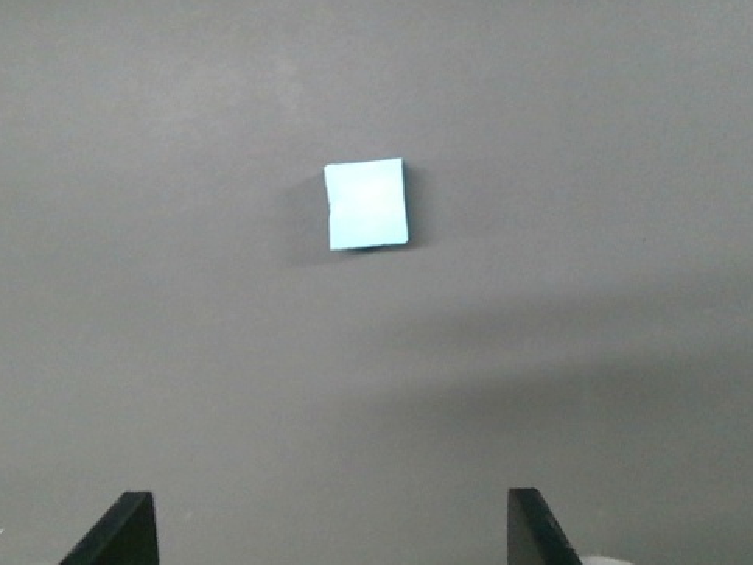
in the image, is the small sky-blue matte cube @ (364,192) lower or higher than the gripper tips The small sky-blue matte cube @ (364,192) is higher in the image.
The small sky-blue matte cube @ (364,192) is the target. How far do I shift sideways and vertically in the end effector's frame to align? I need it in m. To line the gripper up with the small sky-blue matte cube @ (364,192) in its own frame, it should move 0.004 meters right and 0.118 meters up.
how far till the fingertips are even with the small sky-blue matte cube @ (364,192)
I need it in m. The small sky-blue matte cube @ (364,192) is 0.307 meters ahead.
